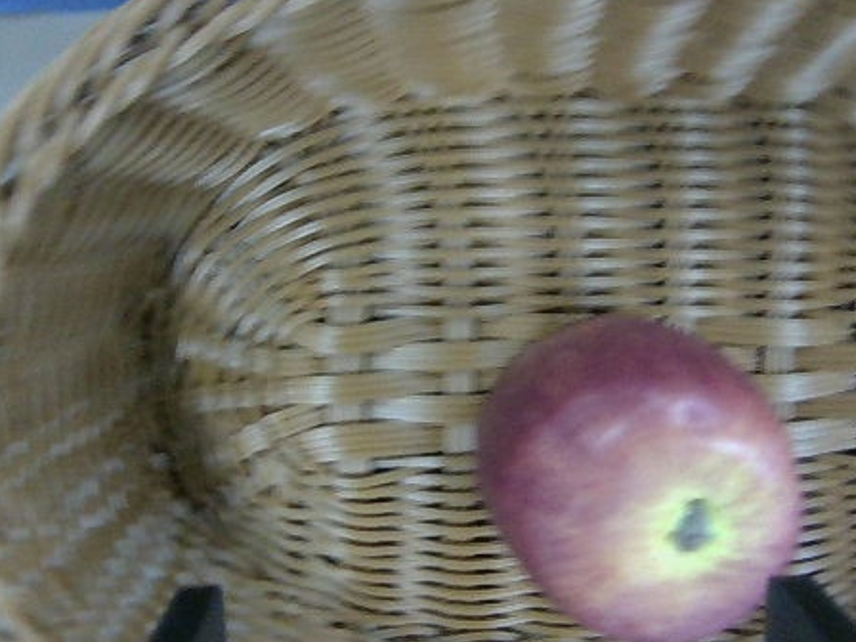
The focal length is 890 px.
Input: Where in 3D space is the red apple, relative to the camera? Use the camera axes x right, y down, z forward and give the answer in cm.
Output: (4.8, 4.4, 19.8)
